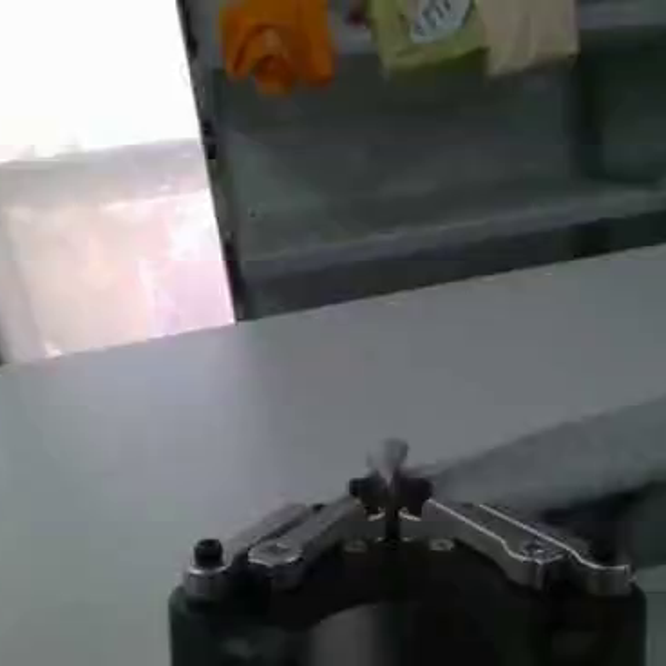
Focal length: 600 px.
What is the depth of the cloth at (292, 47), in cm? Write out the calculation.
Actual span ≈ 17.9 cm
Opposite edges: (223, 47), (332, 47)
Span in pixels = 332 − 223 = 109 px
Depth = focal length × actual span / span in pixels = 600 × 17.9 / 109 = 98.5 cm
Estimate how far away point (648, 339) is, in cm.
43.0
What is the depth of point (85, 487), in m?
0.336
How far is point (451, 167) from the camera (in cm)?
150.5
